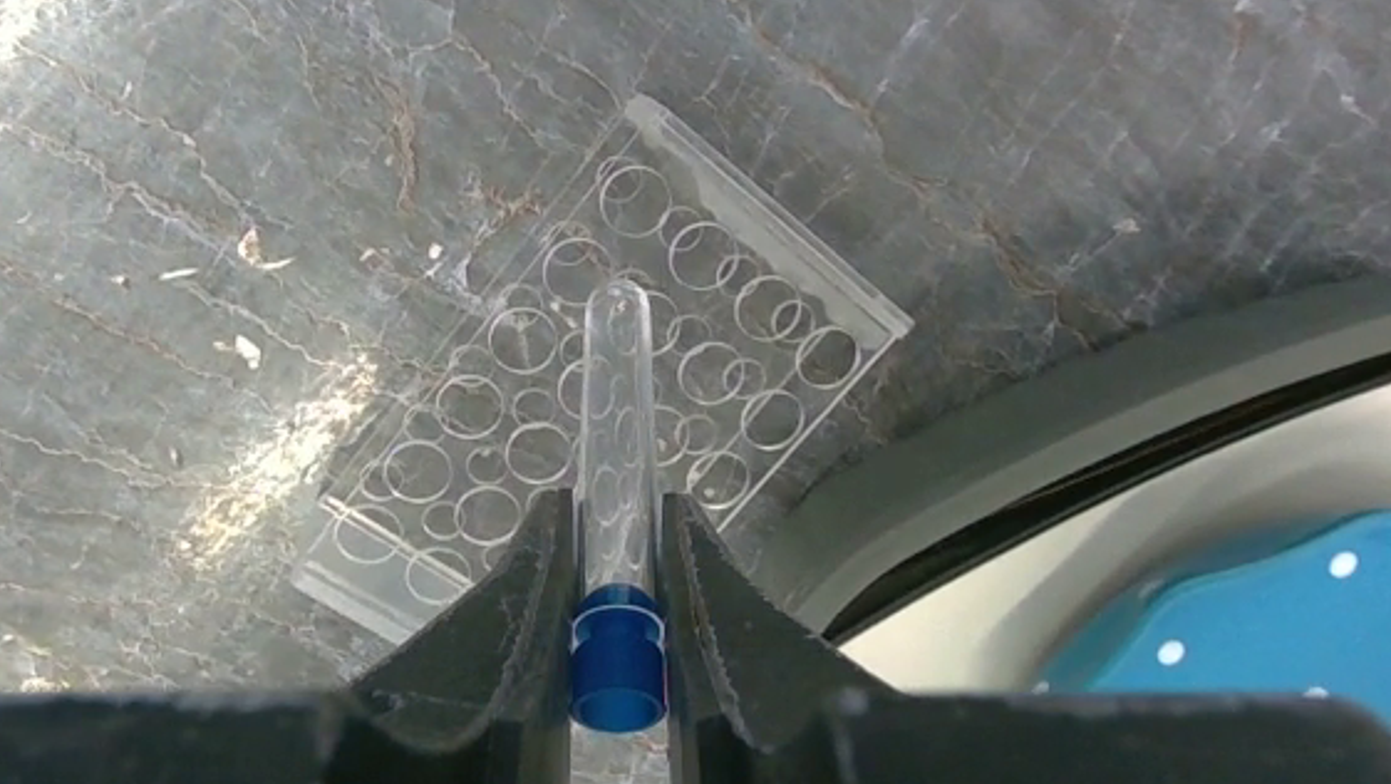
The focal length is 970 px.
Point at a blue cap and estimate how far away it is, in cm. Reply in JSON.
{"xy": [618, 633], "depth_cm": 11.9}
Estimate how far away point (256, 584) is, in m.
0.25
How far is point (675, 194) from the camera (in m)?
0.23
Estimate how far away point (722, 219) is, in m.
0.23
